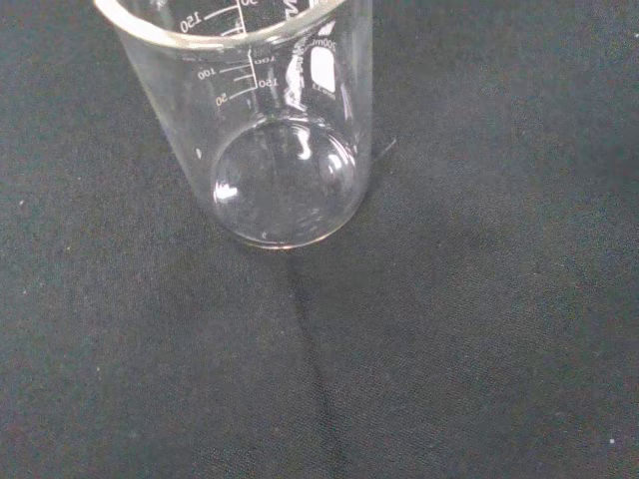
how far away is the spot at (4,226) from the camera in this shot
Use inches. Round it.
9 in.
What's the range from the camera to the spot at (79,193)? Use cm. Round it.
24 cm.
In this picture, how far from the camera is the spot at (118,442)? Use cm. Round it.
19 cm.
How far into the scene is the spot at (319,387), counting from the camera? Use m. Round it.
0.20 m.
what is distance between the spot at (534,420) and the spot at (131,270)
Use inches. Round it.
6 in.
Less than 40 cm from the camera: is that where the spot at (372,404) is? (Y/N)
Y.
